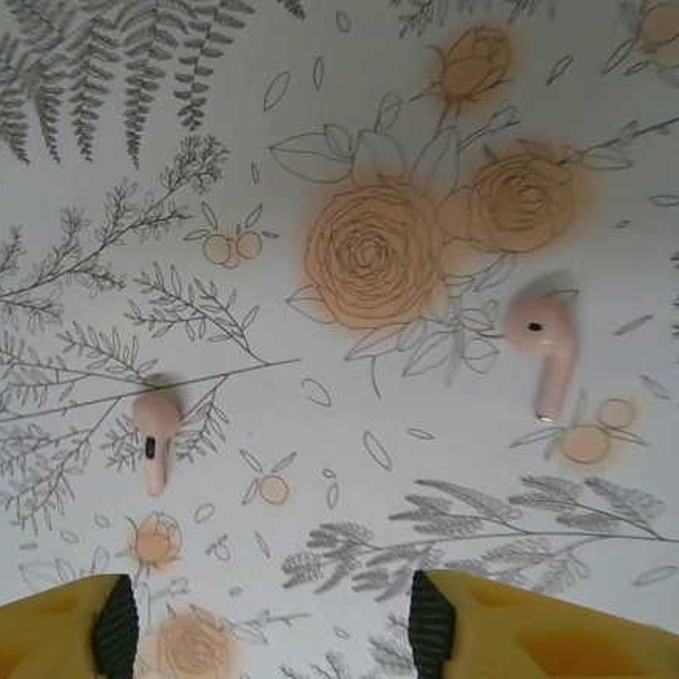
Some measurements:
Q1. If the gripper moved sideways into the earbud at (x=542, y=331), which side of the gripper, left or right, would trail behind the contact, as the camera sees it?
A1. Left.

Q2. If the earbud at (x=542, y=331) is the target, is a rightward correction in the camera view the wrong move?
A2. No.

